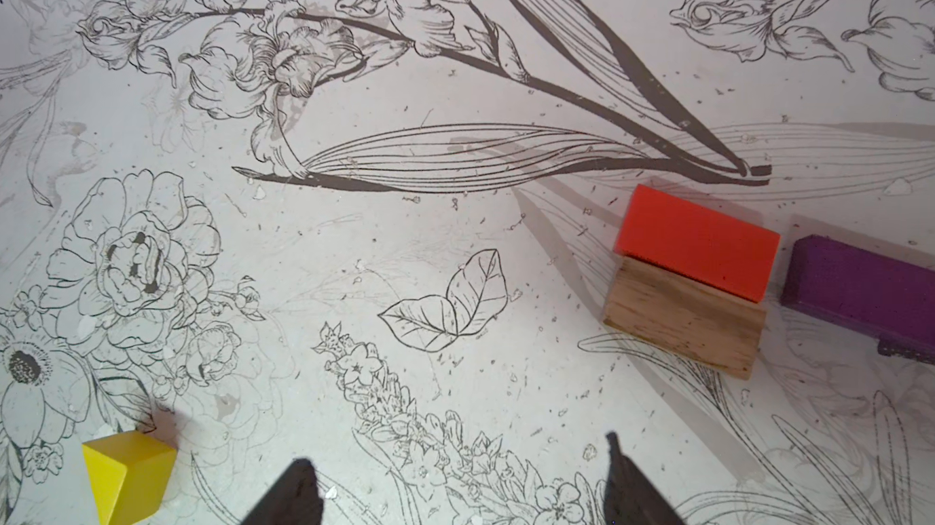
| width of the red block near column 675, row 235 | 3.0 centimeters |
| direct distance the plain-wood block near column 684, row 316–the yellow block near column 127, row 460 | 25.7 centimeters |
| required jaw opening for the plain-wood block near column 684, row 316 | 3.0 centimeters |
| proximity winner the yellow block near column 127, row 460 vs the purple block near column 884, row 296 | the purple block |
